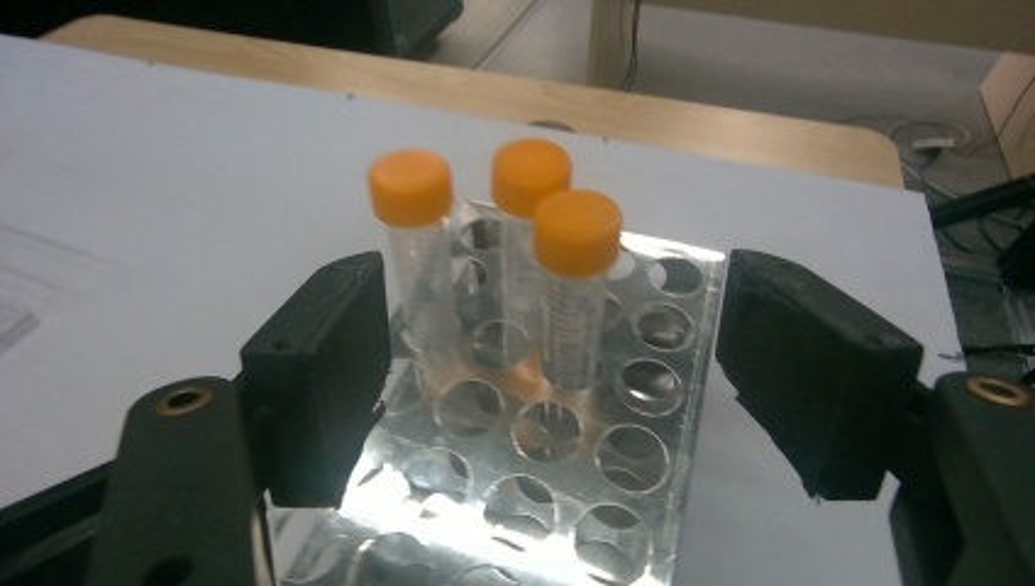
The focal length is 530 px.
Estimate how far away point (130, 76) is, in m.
0.443
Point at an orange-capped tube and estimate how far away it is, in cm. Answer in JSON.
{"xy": [579, 213], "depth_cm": 12.2}
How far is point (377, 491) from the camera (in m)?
0.139
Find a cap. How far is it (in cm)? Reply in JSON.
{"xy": [533, 162], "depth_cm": 13.7}
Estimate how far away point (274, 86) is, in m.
0.426
